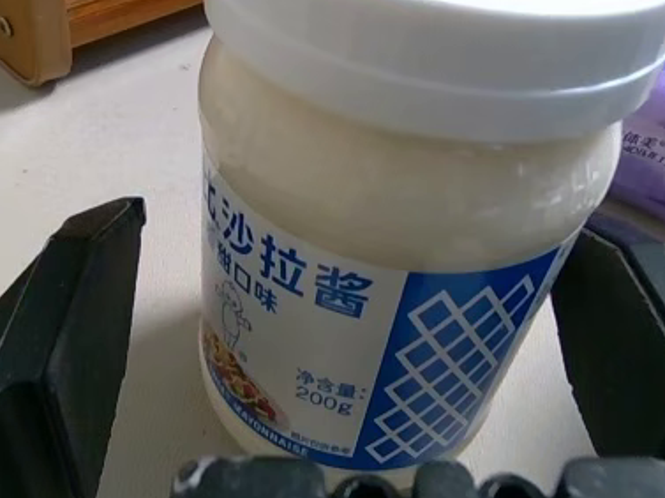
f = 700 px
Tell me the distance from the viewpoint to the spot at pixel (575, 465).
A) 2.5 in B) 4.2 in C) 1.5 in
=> A) 2.5 in
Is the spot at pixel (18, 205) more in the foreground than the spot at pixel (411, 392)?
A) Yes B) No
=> B) No
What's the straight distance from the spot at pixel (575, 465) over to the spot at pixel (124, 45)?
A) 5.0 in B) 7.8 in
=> B) 7.8 in
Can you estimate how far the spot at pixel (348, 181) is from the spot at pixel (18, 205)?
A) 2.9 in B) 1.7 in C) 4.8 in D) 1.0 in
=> C) 4.8 in
